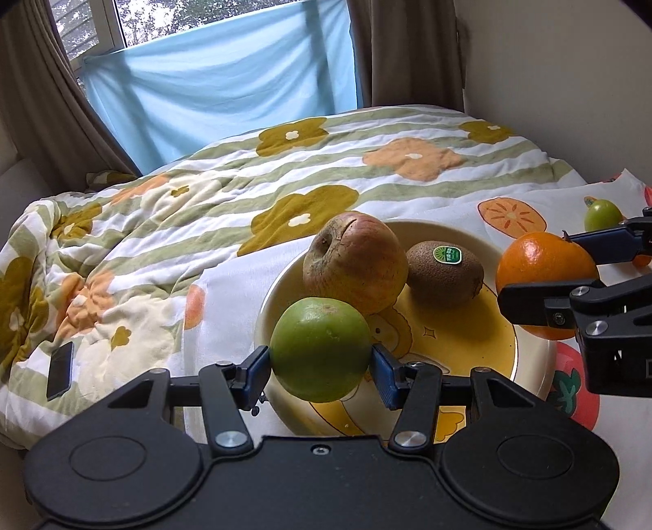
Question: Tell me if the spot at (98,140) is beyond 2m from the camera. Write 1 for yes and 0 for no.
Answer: 0

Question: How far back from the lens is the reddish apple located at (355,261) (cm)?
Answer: 17.2

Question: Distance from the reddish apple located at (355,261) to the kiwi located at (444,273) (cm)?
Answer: 6.7

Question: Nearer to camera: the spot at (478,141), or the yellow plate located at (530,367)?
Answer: yellow plate located at (530,367)

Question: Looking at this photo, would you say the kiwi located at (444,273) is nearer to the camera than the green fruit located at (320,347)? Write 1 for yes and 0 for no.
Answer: 0

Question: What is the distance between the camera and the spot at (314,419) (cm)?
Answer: 16.2

